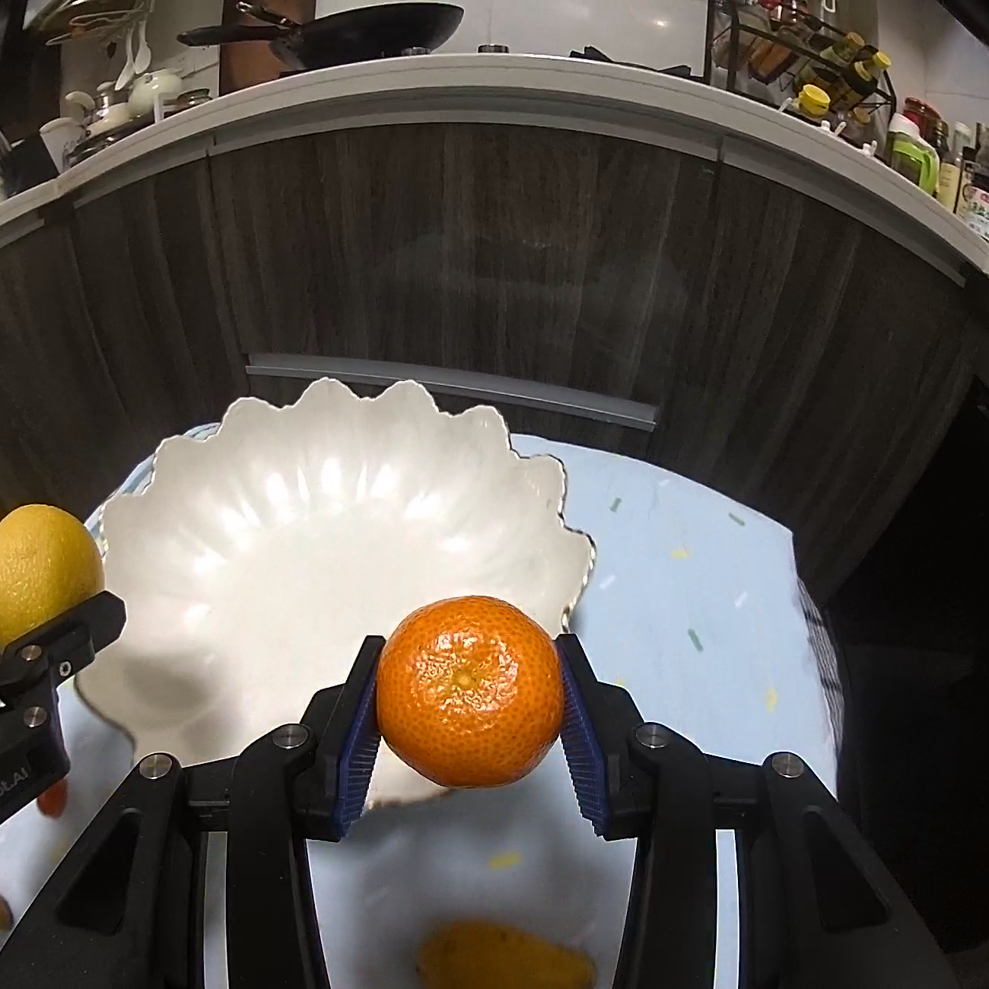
> For a 2.2 centimeters opening, is the mandarin narrow enough?
A. Yes
B. No
B
> Tell me the distance between the camera and the mandarin.
A. 4.4 centimeters
B. 8.8 centimeters
C. 17.3 centimeters
D. 2.2 centimeters
B
